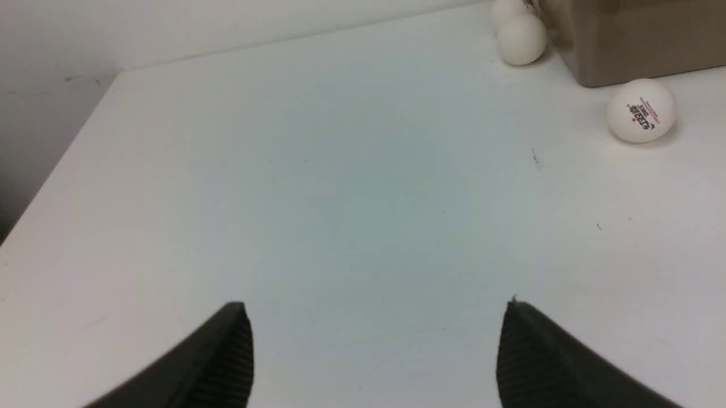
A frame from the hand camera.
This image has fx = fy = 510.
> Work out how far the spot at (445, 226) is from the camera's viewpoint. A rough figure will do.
About 308 mm
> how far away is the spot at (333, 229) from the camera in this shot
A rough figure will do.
About 324 mm
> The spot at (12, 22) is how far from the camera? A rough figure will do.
About 538 mm
